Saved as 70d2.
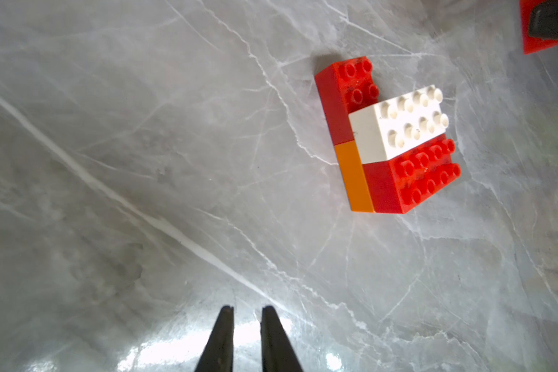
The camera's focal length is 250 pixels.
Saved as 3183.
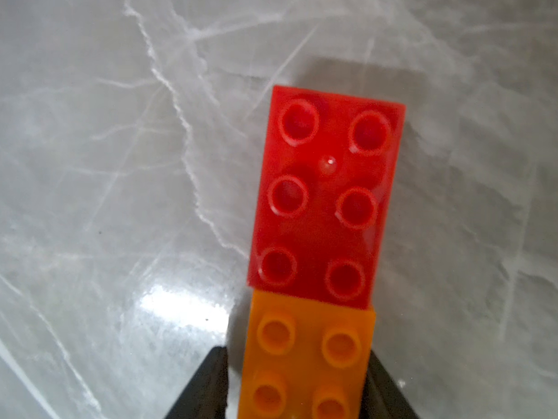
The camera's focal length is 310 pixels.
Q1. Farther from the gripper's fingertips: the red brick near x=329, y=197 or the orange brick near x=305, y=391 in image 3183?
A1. The red brick.

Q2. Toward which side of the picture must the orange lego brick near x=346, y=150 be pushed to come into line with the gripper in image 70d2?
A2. Left.

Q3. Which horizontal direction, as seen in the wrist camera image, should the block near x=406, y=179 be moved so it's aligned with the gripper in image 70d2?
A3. Left.

